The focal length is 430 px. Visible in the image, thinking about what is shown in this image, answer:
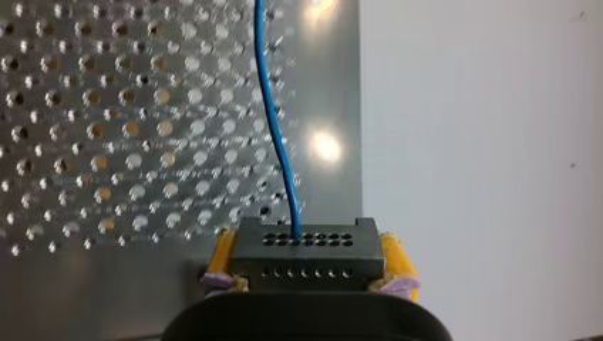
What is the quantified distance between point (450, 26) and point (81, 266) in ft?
0.997

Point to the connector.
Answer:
[306, 252]

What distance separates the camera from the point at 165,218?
0.276 m

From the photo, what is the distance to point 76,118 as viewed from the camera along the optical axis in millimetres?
256

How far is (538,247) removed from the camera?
37.5 cm

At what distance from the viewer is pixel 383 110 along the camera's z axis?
1.034ft

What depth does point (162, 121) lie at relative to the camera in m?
0.267

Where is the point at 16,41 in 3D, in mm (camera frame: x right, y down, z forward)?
(-162, -80, 242)

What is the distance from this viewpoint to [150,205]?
0.894 feet

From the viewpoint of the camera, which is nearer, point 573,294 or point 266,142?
point 266,142

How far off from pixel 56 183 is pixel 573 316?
1.458 feet

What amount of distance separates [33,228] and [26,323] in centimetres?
6.1

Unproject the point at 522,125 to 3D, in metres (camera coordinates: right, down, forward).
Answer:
(0.179, -0.046, 0.352)

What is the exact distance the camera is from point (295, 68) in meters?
0.283

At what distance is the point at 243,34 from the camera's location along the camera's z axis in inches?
10.72

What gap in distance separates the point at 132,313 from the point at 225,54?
177mm

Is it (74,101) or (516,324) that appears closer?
(74,101)

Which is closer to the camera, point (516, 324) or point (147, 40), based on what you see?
point (147, 40)
